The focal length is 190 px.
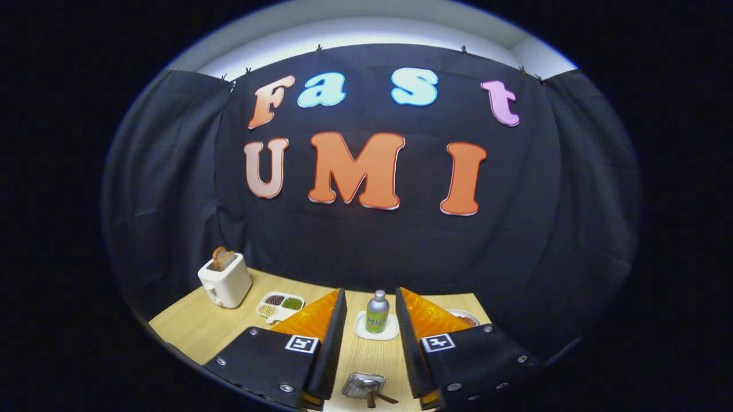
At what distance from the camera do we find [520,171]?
55.2 centimetres

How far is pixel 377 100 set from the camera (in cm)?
59.4

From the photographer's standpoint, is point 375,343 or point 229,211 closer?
point 375,343

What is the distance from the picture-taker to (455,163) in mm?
604

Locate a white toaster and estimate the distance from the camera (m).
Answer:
[225, 281], 0.430 m

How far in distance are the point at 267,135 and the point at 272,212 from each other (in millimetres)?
430

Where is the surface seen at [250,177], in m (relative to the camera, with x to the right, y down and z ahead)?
(-0.615, -0.210, 0.797)

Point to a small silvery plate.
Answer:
(362, 384)

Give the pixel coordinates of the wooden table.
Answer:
(194,326)

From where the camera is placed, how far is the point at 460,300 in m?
0.591

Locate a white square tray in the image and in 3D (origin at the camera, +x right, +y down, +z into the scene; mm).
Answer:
[389,333], at (54, 407, 447)

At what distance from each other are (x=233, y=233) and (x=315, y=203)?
670 millimetres

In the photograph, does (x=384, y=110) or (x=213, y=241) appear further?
(x=213, y=241)

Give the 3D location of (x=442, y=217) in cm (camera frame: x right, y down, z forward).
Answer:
(26.2, 1.5, 66.1)

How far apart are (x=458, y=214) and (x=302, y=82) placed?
3.153 feet

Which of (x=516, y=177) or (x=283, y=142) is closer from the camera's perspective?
(x=516, y=177)

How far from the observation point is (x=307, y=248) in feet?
2.682

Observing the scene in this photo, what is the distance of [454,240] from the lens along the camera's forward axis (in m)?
0.673

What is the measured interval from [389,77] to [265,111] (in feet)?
2.004

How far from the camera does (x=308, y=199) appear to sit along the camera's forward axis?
756mm

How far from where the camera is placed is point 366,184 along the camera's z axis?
27.03 inches
